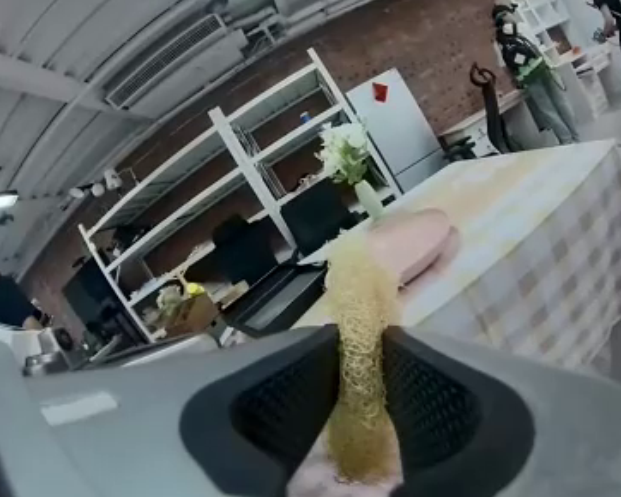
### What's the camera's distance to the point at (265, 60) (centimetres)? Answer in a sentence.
From where the picture was taken, the point at (265, 60) is about 239 centimetres away.

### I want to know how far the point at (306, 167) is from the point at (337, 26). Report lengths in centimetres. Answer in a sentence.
Taking depth into account, the point at (306, 167) and the point at (337, 26) are 166 centimetres apart.

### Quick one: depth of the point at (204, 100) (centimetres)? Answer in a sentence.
The camera is separated from the point at (204, 100) by 256 centimetres.

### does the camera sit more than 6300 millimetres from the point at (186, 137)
No

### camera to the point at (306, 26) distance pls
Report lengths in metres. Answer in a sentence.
The depth of the point at (306, 26) is 2.06 metres.

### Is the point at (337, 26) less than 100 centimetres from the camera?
No

